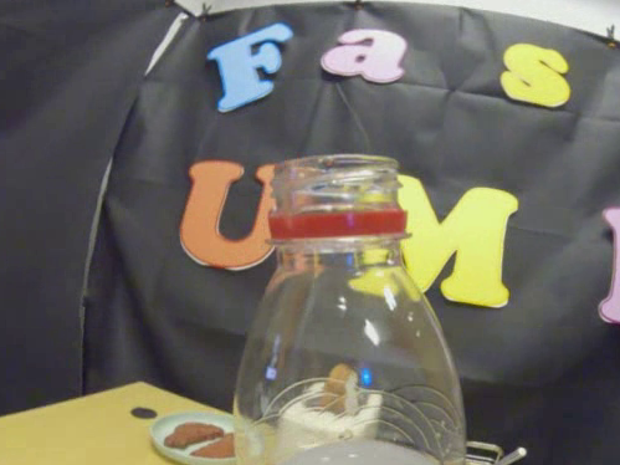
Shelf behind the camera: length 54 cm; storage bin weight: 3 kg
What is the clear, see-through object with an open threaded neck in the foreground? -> An empty-looking plastic bottle
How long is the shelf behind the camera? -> 54 cm
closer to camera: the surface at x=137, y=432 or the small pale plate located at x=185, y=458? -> the small pale plate located at x=185, y=458
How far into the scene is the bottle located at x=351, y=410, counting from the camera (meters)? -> around 0.081 m
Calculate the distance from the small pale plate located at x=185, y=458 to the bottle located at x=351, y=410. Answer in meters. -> around 0.580 m
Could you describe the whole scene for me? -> A clear, uncapped bottle stands in the foreground, with a yellowish tabletop and a pale plate of brown and reddish pieces off to the left. Behind it hangs a black sheet decorated with big colourful letters in blue, pink, yellow and orange.
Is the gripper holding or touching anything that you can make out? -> Not that I can see; no gripper fingers are visible
